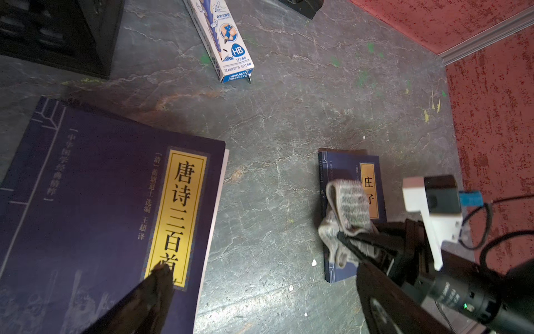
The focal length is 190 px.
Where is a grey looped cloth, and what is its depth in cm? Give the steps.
Position in the image: (351, 208)
Edges: (318, 231), (369, 215)
Size in pixels = √((369 - 318)² + (231 - 215)²) = 53 px
Physical size ≈ 7.4 cm
Distance from the camera = focal length × physical size / size in pixels = 190 × 7.4 / 53 = 26.5 cm
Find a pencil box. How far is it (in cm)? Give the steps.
Position in the image: (227, 43)
Edges: (204, 45), (237, 29)
Size in pixels = √((237 - 204)² + (45 - 29)²) = 37 px
Physical size ≈ 4.9 cm
Distance from the camera = focal length × physical size / size in pixels = 190 × 4.9 / 37 = 25.2 cm
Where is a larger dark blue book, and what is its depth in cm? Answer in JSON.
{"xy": [87, 202], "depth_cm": 13.2}
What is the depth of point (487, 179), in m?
0.568
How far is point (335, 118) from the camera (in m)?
0.339
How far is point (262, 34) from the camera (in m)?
0.286
